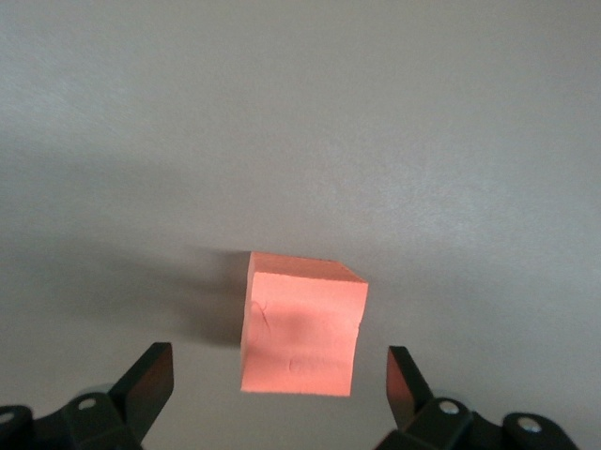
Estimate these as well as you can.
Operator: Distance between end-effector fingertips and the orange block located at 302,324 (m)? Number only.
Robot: 0.024
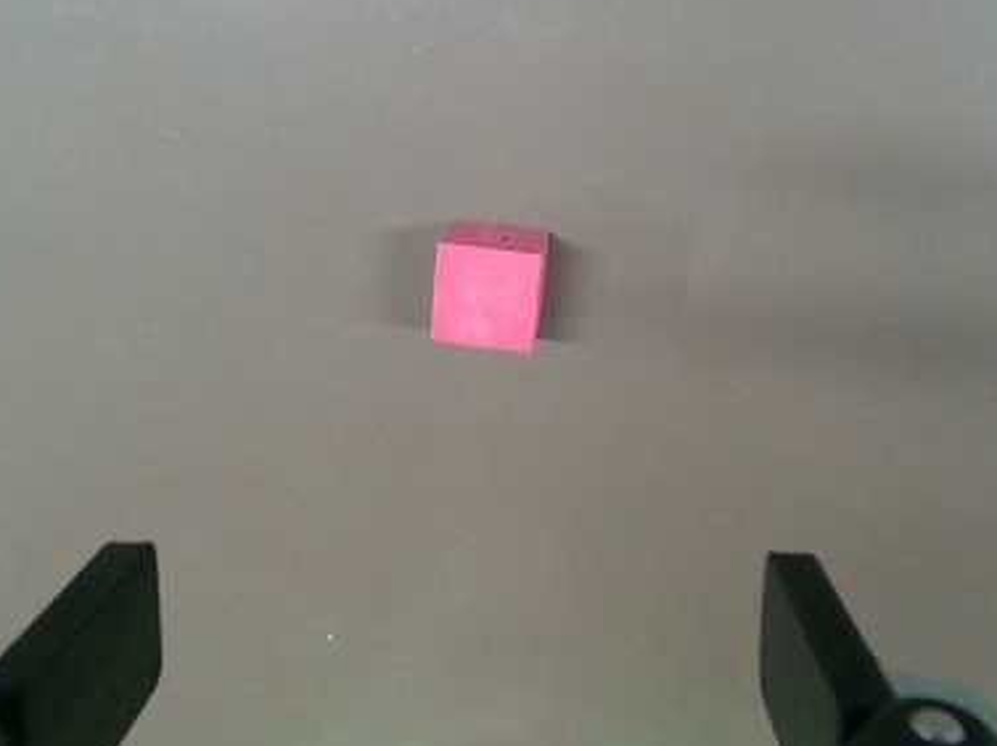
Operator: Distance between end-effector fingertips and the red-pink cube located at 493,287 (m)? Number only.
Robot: 0.415
